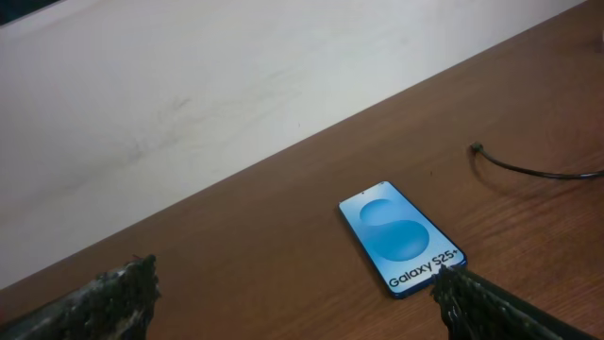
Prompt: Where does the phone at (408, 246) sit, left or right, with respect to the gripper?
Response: Right

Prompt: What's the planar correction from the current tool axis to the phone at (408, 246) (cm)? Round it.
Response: Right by 11 centimeters, then down by 13 centimeters

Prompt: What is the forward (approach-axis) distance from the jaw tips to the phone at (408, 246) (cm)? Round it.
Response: 17 centimeters

